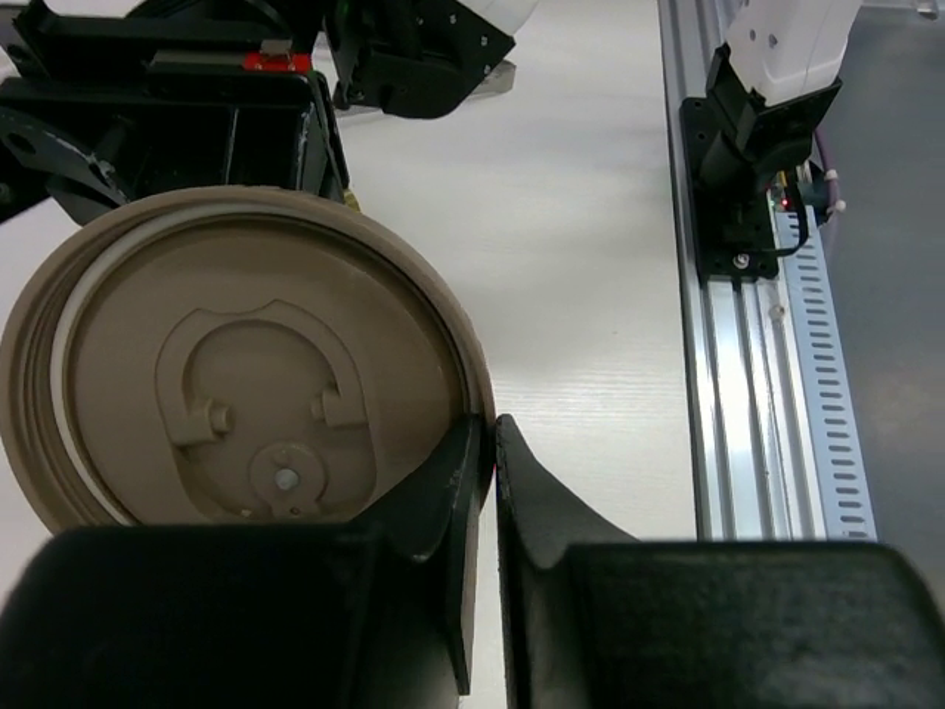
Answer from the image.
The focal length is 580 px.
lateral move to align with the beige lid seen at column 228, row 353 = Left by 6.4 cm.
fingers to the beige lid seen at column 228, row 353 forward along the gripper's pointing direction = 1.1 cm.
